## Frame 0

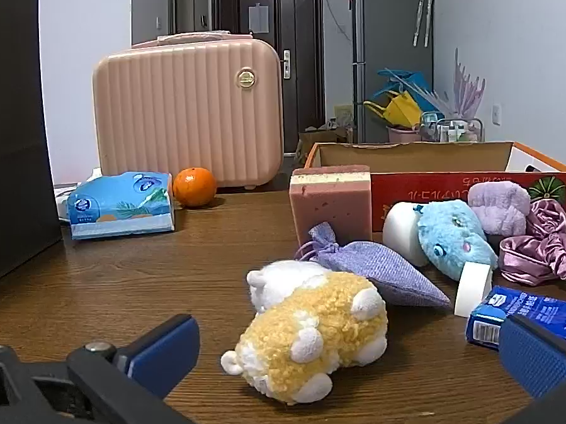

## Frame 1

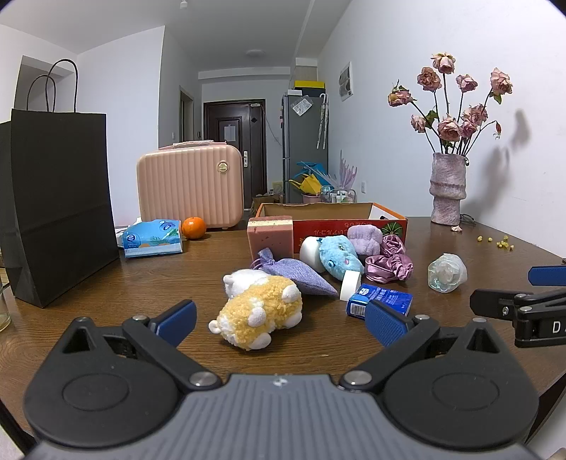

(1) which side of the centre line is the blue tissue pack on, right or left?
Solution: left
